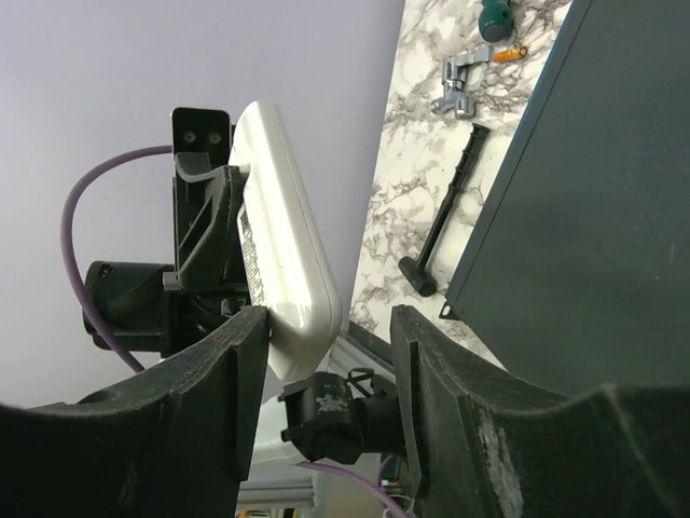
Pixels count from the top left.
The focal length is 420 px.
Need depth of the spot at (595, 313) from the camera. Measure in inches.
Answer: 10.4 in
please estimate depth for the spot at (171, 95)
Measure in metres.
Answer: 0.660 m
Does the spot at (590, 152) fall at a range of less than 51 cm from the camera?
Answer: yep
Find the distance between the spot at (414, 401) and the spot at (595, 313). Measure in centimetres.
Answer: 21.1 cm
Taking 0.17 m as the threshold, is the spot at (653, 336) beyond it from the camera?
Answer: yep
